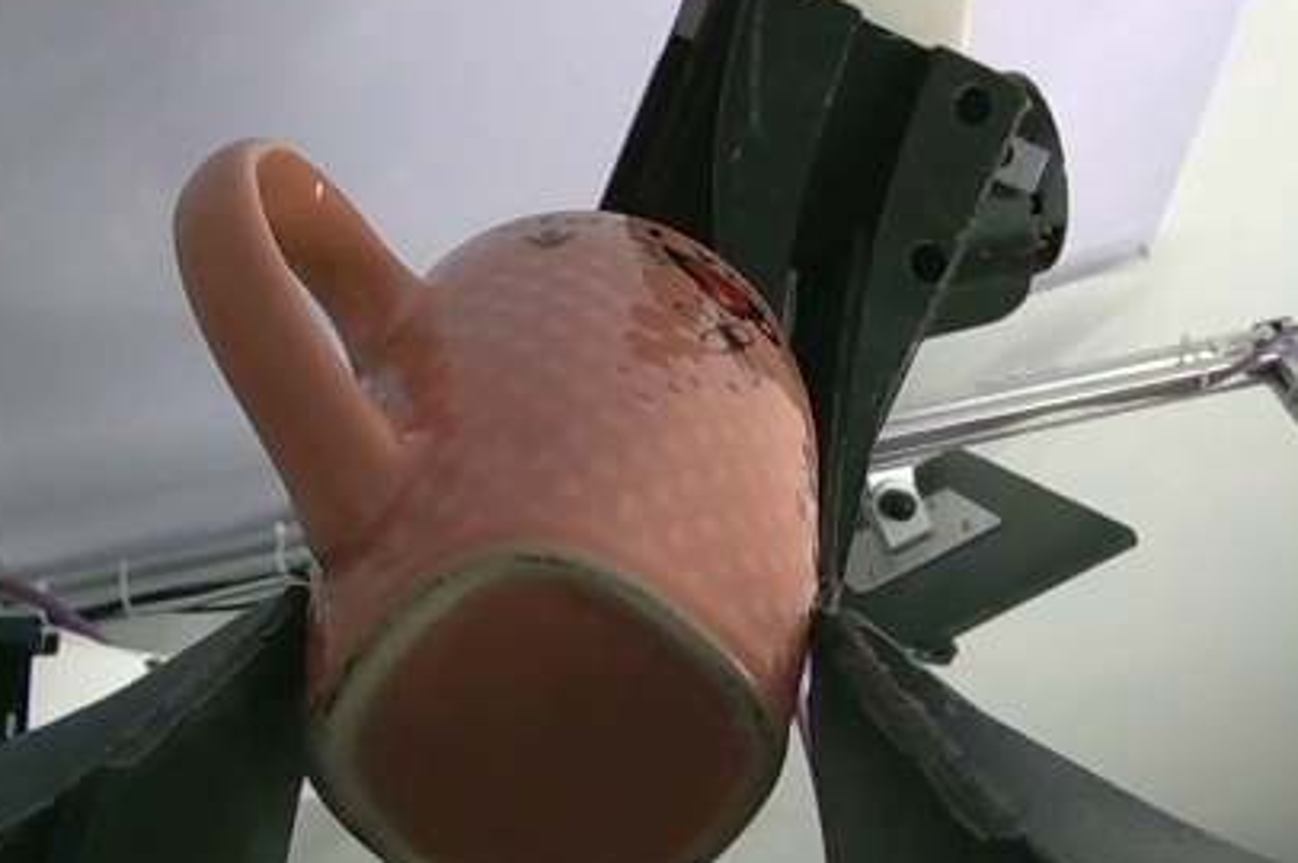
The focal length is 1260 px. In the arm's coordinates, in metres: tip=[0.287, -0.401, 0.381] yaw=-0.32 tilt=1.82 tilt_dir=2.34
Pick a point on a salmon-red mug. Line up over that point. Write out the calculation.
Salmon-red mug: pixel (548, 484)
Going straight down, the gripper lands at: (563, 626)
Gap right in the image ~ -0.011 m
Gap up in the image ~ -0.028 m, ignoring height (the point only appears above the landing spot because of the viewpoint)
Image right, in the arm's axes = (cos(yaw), sin(yaw)) = (cos(-0.32), sin(-0.32)) = (0.949, -0.315)
Image up, in the arm's axes = (-sin(yaw), cos(yaw)) = (0.315, 0.949)
Move = gap right * image right + gap up * image up = -0.011 * (0.949, -0.315) + (-0.028) * (0.315, 0.949) = (-0.019, -0.023) m
Goal = tip + move = (0.287, -0.401) + (-0.019, -0.023) = (0.268, -0.424) m
Distance to move = sqrt((-0.019)**2 + (-0.023)**2) = 0.030 m
Lined up already (within 0.02 m)? 0.030 >= 0.02, so no
